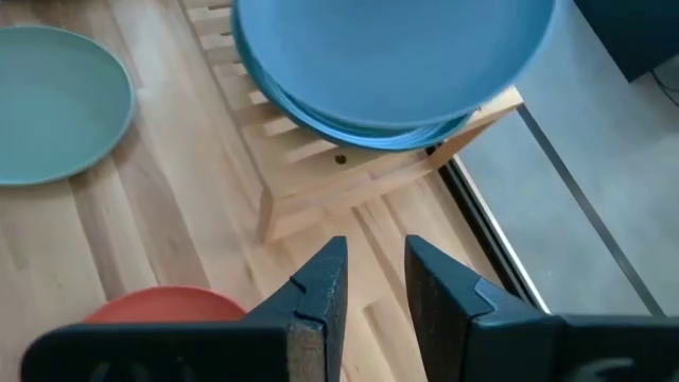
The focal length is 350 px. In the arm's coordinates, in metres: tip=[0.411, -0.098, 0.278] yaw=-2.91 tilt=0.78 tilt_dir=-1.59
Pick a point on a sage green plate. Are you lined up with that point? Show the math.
Sage green plate: at (67, 90)
Going straight down, the gripper lands at: (292, 309)
Offset right in the picture ≈ -0.264 m
Offset up in the picture ≈ 0.225 m
Picture right, in the arm's axes = (cos(yaw), sin(yaw)) = (cos(-2.91), sin(-2.91)) = (-0.973, -0.230)
Picture up, in the arm's axes = (-sin(yaw), cos(yaw)) = (0.230, -0.973)
Move = offset right × picture right + offset up × picture up = -0.264 × (-0.973, -0.230) + 0.225 × (0.230, -0.973) = (0.309, -0.158) m
Goal = tip + move = (0.411, -0.098) + (0.309, -0.158) = (0.720, -0.256) m
Distance to move = √(0.309² + (-0.158)²) = 0.347 m
Lined up (within 0.02 m)? 0.347 ≥ 0.02, so no
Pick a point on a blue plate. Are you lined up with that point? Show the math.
Blue plate: at (393, 64)
Going straight down, the gripper lands at: (292, 309)
Offset right in the picture ≈ 0.036 m
Offset up in the picture ≈ 0.139 m
Picture right, in the arm's axes = (cos(yaw), sin(yaw)) = (cos(-2.91), sin(-2.91)) = (-0.973, -0.230)
Picture up, in the arm's axes = (-sin(yaw), cos(yaw)) = (0.230, -0.973)
Move = offset right × picture right + offset up × picture up = 0.036 × (-0.973, -0.230) + 0.139 × (0.230, -0.973) = (-0.003, -0.144) m
Goal = tip + move = (0.411, -0.098) + (-0.003, -0.144) = (0.408, -0.242) m
Distance to move = √((-0.003)² + (-0.144)²) = 0.144 m
Lined up (within 0.02 m)? 0.144 ≥ 0.02, so no
